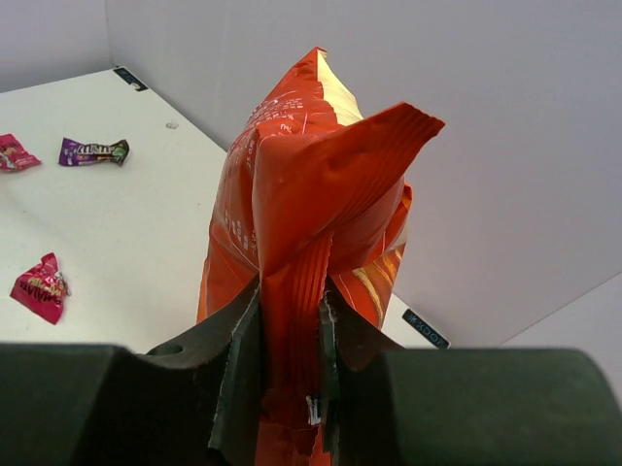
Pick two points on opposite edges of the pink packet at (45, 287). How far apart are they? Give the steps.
Physical span ≈ 7.2 cm
Opposite edges: (30, 310), (58, 270)
Span in pixels = sqrt((58 - 30)^2 + (310 - 270)^2) = 49 px
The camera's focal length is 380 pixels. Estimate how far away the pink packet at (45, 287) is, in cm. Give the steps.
Distance from the camera = focal length * physical span / span in pixels = 380 * 7.2 / 49 = 55.8 cm
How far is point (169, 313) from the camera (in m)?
0.655
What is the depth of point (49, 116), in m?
0.849
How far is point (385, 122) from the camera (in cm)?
8.4
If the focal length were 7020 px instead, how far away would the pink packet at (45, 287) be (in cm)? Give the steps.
Distance from the camera = focal length * physical span / span in pixels = 7020 * 7.2 / 49 = 1031.5 cm
